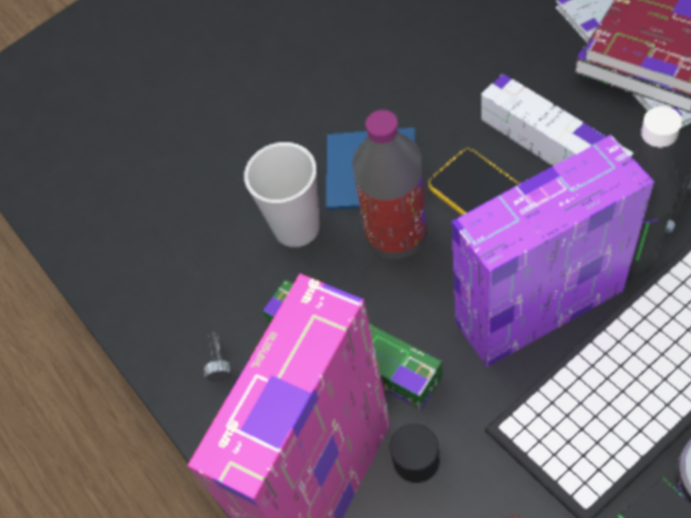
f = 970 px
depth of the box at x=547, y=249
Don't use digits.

Eighty-seven centimetres

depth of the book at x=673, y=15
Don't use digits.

One hundred fifteen centimetres

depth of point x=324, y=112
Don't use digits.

One hundred twenty-one centimetres

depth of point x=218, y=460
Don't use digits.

Seventy-one centimetres

